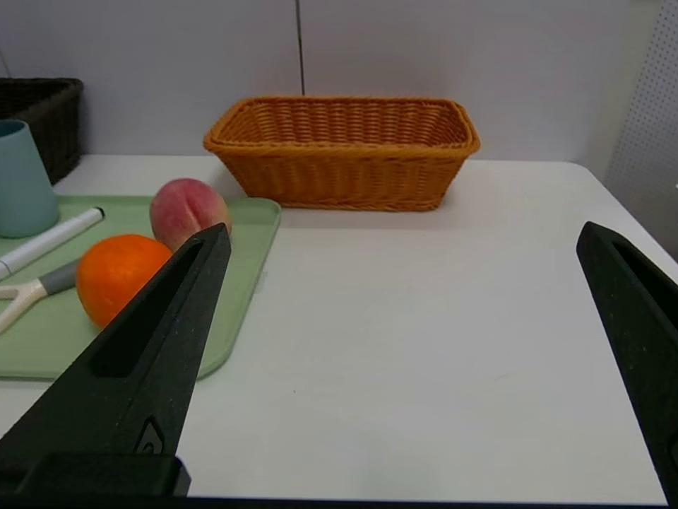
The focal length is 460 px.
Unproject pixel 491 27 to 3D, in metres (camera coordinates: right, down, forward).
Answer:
(0.189, -0.281, 0.561)

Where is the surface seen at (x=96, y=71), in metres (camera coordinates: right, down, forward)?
(-0.328, -0.247, 0.640)

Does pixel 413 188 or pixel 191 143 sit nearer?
pixel 413 188

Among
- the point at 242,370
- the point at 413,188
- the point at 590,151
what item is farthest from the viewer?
the point at 590,151

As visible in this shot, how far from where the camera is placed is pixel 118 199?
0.548 metres

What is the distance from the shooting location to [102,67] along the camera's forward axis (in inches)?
25.05

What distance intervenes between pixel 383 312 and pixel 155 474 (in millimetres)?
324

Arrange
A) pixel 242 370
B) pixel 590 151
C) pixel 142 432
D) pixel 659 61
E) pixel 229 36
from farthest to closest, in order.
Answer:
pixel 659 61 → pixel 590 151 → pixel 229 36 → pixel 242 370 → pixel 142 432

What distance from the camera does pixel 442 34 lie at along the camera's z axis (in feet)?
1.873

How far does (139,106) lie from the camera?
2.165 feet

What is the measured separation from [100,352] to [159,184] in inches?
22.34

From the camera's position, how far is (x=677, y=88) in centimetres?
124.6

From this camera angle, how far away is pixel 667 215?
1.489 meters

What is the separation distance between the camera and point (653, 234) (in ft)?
5.026

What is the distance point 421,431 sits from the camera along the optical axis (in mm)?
279

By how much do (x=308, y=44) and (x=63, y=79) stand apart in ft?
1.112

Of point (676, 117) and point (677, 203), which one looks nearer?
point (676, 117)

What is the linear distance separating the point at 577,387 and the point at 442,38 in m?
0.452

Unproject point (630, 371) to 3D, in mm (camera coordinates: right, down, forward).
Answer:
(65, 26, 98)

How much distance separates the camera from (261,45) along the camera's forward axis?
59.7cm

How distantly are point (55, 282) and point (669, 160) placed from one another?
1633 millimetres

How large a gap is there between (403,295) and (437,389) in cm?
10.7

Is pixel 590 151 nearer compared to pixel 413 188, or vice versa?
pixel 413 188
